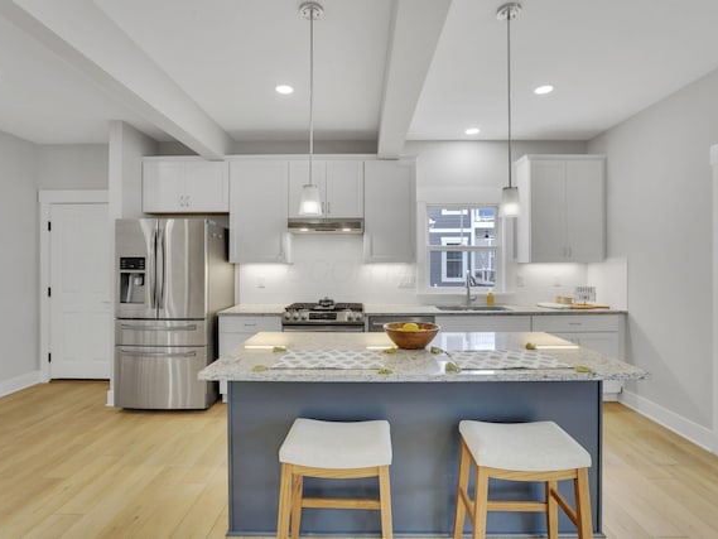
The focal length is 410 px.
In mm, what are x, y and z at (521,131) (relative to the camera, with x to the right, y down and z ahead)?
(1699, -1434, 4217)

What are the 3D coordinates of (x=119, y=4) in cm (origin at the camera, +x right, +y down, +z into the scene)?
(-126, -139, 216)

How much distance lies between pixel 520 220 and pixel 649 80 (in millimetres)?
1680

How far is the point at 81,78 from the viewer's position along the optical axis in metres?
3.12

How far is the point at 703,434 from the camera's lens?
300 cm

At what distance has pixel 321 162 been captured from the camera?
4.25 meters

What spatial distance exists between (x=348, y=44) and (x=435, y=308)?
254cm

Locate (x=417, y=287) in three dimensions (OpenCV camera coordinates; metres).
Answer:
(0.65, 0.20, 4.53)

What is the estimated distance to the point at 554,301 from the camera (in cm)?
449

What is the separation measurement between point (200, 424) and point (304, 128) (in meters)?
2.96

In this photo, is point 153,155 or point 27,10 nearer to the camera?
point 27,10

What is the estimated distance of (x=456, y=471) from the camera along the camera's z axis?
6.51 ft

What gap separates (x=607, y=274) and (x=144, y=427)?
4631mm

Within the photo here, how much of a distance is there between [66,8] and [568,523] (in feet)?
11.5

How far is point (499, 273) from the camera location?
4.56m

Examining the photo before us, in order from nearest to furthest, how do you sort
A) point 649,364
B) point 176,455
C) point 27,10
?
1. point 27,10
2. point 176,455
3. point 649,364

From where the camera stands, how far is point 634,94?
3.28m

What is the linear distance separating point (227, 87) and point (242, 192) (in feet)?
4.07

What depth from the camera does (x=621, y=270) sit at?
155 inches

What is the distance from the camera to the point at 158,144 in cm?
465

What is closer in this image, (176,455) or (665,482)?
(665,482)

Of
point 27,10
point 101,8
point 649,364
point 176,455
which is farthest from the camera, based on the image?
point 649,364

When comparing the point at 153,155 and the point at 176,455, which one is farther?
the point at 153,155
